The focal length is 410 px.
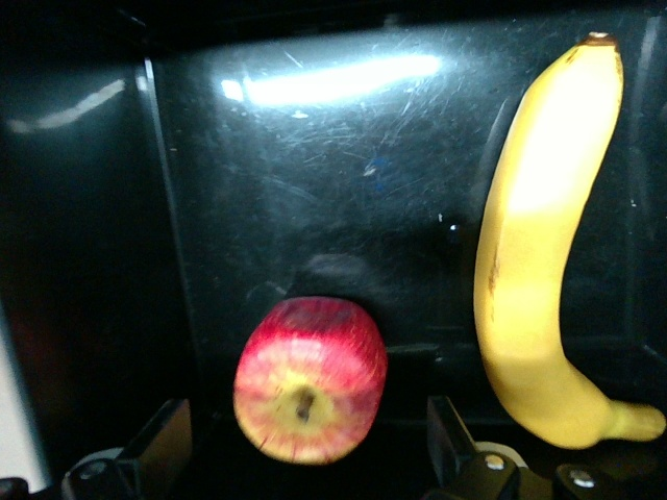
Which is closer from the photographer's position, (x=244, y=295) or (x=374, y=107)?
(x=374, y=107)

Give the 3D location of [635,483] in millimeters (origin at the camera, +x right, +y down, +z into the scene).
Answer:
(135, 104, 182)

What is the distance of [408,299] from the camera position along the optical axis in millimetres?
210

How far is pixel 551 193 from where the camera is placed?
0.513 ft

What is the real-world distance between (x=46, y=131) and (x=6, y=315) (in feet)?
0.217

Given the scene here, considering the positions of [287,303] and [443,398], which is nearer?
[443,398]

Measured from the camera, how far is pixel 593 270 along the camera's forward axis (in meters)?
0.195

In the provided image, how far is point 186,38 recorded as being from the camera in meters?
0.191

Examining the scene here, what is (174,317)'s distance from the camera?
8.44 inches

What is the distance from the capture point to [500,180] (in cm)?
16.9

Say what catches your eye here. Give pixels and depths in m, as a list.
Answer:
- glossy black plastic box [94,208]: 0.166 m

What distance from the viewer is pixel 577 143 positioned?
152mm

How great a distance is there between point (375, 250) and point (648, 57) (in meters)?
0.143

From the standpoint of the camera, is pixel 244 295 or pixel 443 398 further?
pixel 244 295

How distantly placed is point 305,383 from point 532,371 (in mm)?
100

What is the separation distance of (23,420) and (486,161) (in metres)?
0.210

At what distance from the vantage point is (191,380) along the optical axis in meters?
0.227

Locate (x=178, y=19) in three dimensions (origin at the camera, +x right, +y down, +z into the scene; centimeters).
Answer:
(-7.4, -11.0, 18.7)
